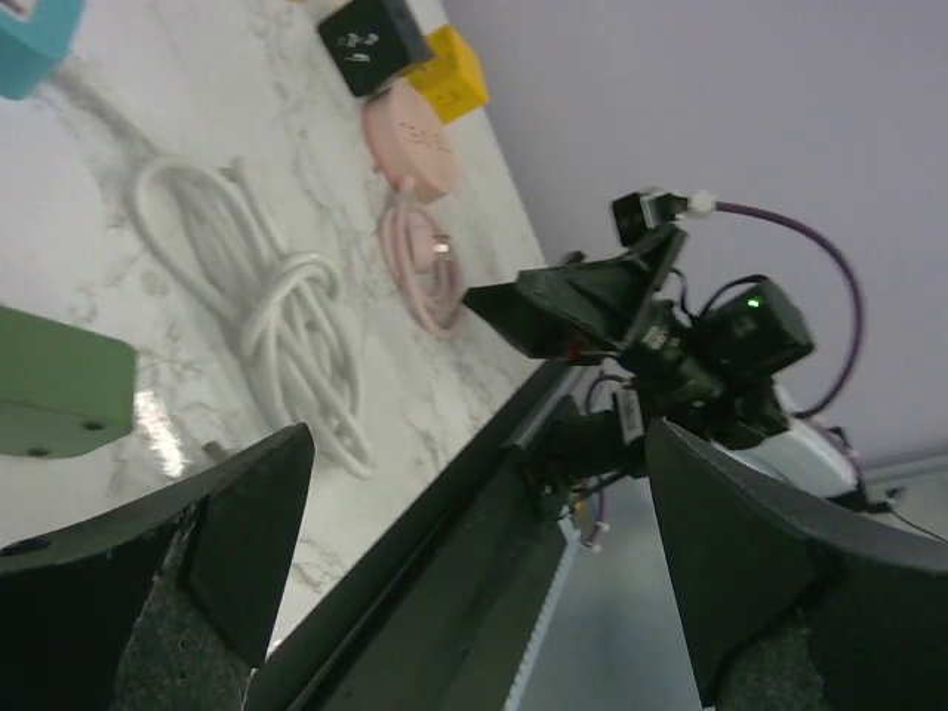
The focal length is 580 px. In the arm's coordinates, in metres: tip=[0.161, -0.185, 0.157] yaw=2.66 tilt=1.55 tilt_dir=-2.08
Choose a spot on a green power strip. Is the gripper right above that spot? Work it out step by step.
Green power strip: at (67, 378)
Spot straight below the gripper: (133, 543)
Error right in the picture: about -0.058 m
Error up in the picture: about 0.023 m
Picture right, in the arm's axes = (cos(yaw), sin(yaw)) = (cos(2.66), sin(2.66)) = (-0.886, 0.463)
Picture up, in the arm's axes = (-sin(yaw), cos(yaw)) = (-0.463, -0.886)
Move = error right * picture right + error up * picture up = -0.058 * (-0.886, 0.463) + 0.023 * (-0.463, -0.886) = (0.041, -0.047) m
New position = tip + move = (0.161, -0.185) + (0.041, -0.047) = (0.202, -0.232) m
Length of the move = sqrt(0.041^2 + (-0.047)^2) = 0.062 m
Lined up (within 0.02 m)? 0.062 >= 0.02, so no
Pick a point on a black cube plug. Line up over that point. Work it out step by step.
Black cube plug: at (374, 37)
Spot straight below the gripper: (133, 543)
Error right in the picture: about 0.016 m
Error up in the picture: about 0.392 m
Picture right, in the arm's axes = (cos(yaw), sin(yaw)) = (cos(2.66), sin(2.66)) = (-0.886, 0.463)
Picture up, in the arm's axes = (-sin(yaw), cos(yaw)) = (-0.463, -0.886)
Move = error right * picture right + error up * picture up = 0.016 * (-0.886, 0.463) + 0.392 * (-0.463, -0.886) = (-0.196, -0.340) m
New position = tip + move = (0.161, -0.185) + (-0.196, -0.340) = (-0.035, -0.525) m
Length of the move = sqrt((-0.196)^2 + (-0.340)^2) = 0.392 m
Lined up to begin with (within 0.02 m)? 0.392 >= 0.02, so no
